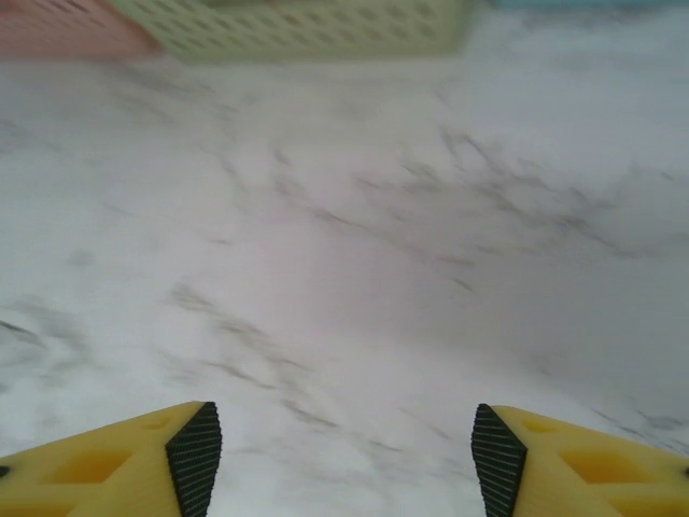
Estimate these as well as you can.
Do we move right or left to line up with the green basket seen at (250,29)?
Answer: left
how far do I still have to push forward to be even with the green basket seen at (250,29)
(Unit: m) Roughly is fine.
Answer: 0.21 metres
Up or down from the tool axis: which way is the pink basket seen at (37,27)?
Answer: up
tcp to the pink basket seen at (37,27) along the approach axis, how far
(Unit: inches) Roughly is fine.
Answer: 10 inches
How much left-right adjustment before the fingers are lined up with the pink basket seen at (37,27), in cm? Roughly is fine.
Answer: left by 22 centimetres
